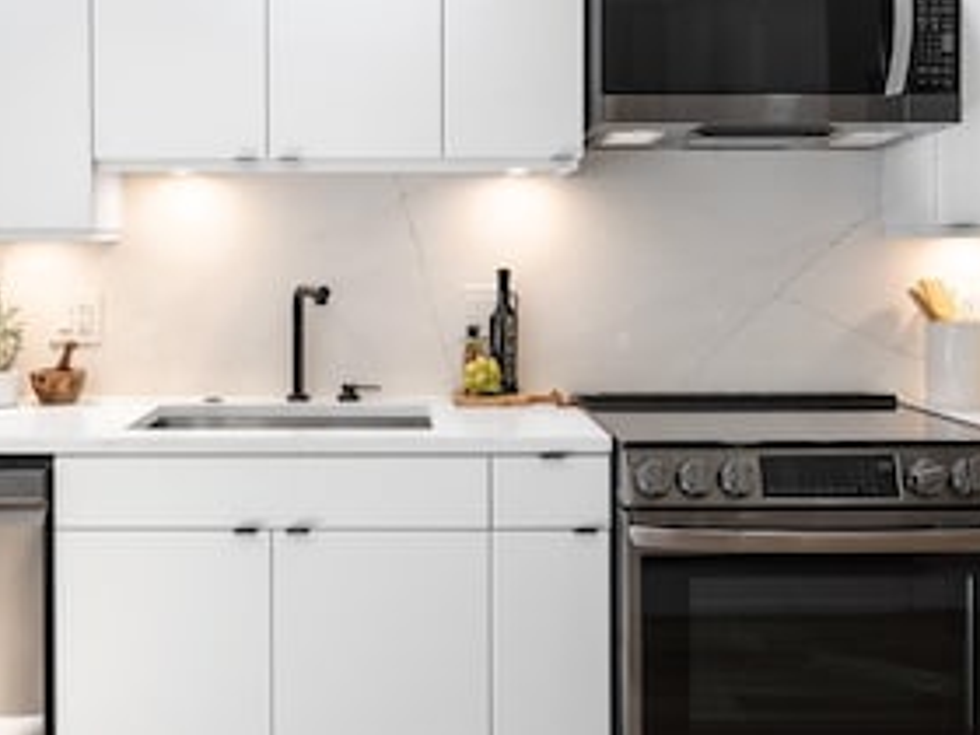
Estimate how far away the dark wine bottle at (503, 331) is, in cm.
336.7
